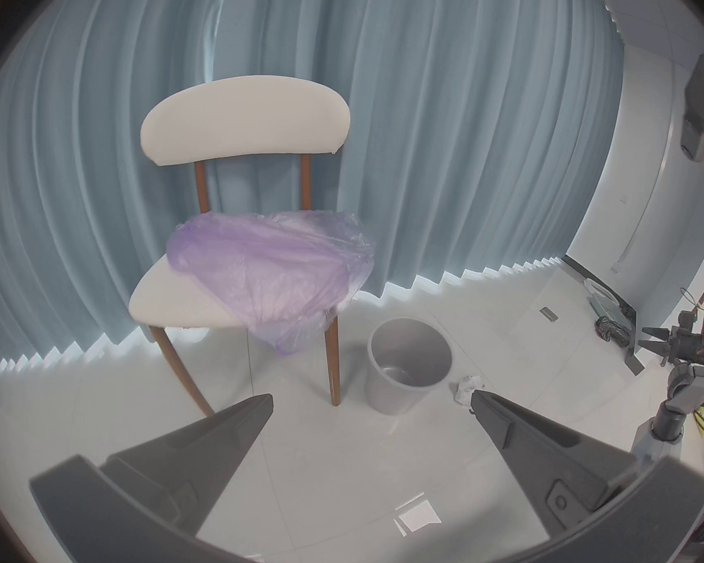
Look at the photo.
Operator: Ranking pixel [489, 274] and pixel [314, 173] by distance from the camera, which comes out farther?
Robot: The farther one is pixel [489, 274].
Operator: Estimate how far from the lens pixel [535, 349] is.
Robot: Approximately 31.0in.
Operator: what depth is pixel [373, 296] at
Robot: It's roughly 40.0in from the lens.
